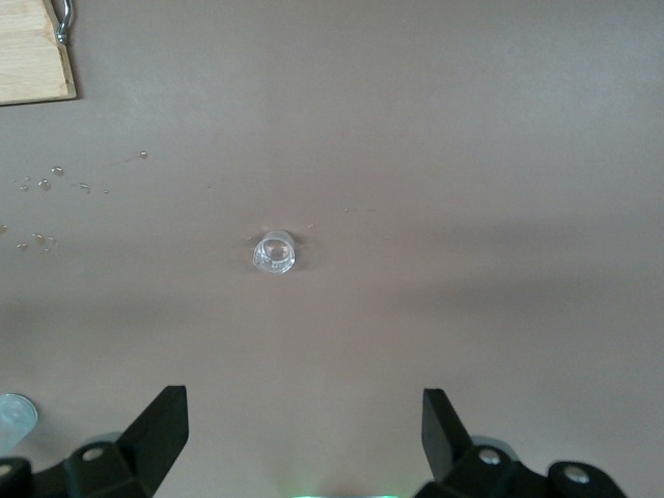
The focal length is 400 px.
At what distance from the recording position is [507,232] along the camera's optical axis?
21.44 inches

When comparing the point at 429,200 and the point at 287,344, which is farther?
the point at 287,344

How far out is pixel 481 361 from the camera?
0.596m

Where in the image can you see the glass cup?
(275, 252)

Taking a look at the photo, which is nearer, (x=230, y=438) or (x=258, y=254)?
(x=258, y=254)

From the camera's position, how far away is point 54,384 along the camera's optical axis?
607 millimetres

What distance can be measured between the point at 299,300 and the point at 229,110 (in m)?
0.269

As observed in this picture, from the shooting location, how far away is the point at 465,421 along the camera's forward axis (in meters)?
0.623

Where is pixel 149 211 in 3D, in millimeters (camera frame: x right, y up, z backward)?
(-248, 54, -538)

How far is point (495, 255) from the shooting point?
553 mm

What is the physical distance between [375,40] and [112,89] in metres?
0.331

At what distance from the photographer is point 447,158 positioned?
51.9 cm

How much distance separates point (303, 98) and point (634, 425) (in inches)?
27.58

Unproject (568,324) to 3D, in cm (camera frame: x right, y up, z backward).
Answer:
(33.9, -10.7, -58.0)

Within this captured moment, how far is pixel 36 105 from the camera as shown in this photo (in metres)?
0.502

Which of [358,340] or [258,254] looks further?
[358,340]

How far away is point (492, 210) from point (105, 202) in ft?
1.702

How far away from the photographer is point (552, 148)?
51.6 centimetres
